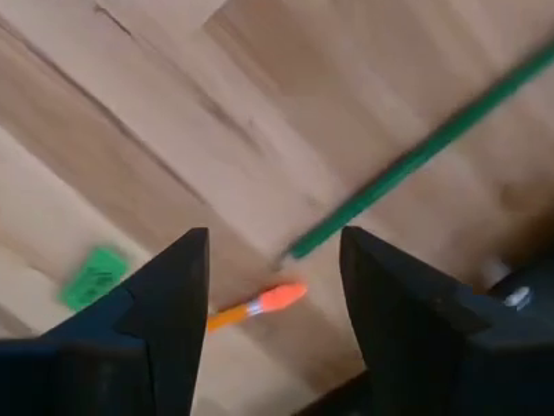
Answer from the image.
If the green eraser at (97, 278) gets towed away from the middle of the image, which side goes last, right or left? right
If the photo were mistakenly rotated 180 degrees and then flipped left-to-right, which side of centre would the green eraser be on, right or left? left
